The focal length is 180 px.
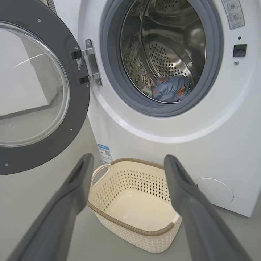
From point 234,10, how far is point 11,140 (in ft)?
1.747

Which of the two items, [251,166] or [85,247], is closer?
[251,166]

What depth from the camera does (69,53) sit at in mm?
460

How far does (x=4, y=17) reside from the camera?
34.7 centimetres

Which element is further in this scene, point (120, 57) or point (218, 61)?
point (120, 57)

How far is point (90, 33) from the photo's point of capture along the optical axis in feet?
1.560

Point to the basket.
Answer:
[130, 224]

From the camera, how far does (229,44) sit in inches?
12.67

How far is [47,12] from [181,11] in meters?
0.422

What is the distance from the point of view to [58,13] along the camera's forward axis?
0.482m

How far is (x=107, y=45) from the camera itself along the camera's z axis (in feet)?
1.548

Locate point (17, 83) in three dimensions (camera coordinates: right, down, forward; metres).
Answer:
(-0.262, -0.109, 0.401)

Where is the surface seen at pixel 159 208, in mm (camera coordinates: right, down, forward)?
(91, 244, 562)

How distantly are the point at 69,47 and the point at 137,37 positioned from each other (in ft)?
0.996

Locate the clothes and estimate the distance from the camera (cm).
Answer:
[170,89], 54.9 cm

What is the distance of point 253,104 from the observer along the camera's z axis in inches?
13.07

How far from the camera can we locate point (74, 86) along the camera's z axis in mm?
493

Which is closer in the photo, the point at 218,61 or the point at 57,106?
the point at 218,61

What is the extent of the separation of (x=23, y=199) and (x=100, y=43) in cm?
65.1
